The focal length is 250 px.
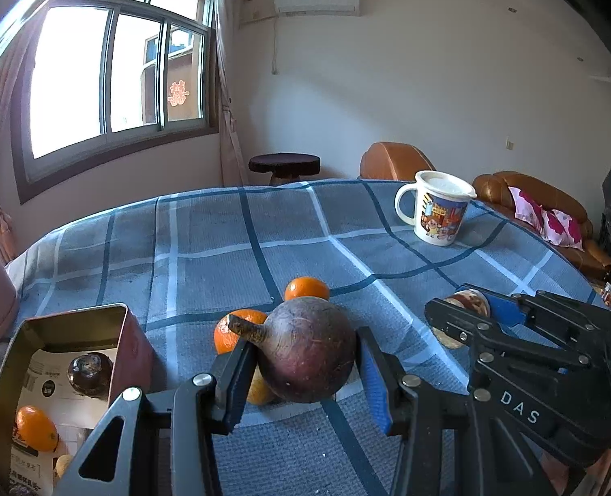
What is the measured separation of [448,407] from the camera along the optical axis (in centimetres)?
6.0

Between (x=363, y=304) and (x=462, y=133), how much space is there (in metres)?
2.639

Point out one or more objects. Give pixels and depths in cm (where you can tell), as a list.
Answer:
- open tin box [75, 313]
- round purple-brown fruit [308, 353]: 9.1 cm
- dark fruit [89, 371]
- orange [35, 428]

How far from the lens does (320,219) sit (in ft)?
1.191

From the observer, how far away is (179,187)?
1.678 m

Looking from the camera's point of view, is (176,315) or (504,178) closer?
(176,315)

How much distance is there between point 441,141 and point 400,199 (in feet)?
7.581

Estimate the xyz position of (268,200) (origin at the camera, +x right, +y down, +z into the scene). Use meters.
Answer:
(-0.054, -0.070, 0.360)

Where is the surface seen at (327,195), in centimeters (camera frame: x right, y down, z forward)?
(3.4, -8.1, 38.3)

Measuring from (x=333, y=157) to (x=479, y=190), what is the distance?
4.983 feet

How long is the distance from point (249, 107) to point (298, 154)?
756 mm

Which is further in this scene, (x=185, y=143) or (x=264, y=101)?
(x=264, y=101)

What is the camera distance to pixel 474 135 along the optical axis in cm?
195.0

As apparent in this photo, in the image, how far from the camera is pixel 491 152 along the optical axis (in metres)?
1.979

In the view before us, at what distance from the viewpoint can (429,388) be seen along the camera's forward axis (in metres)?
0.067

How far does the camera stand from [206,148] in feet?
6.437

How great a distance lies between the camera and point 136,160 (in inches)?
46.51

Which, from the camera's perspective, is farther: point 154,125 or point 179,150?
point 179,150
